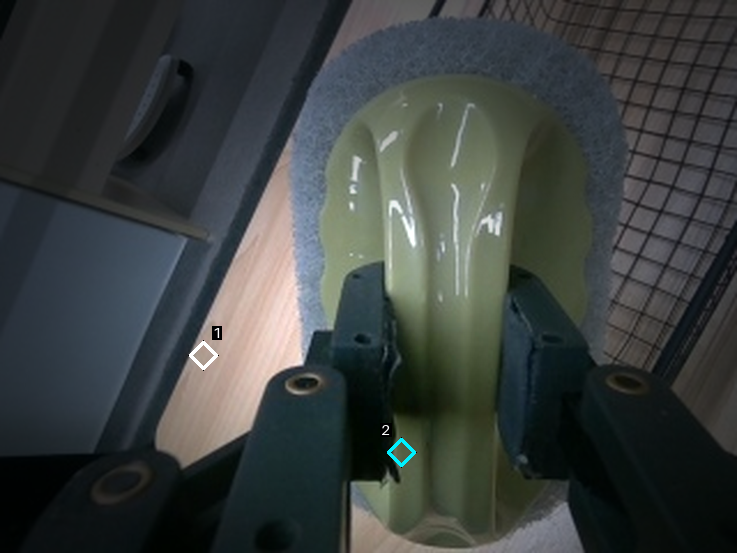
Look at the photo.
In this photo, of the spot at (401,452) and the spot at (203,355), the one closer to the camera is the spot at (401,452).
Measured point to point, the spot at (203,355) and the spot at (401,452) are 0.384 m apart.
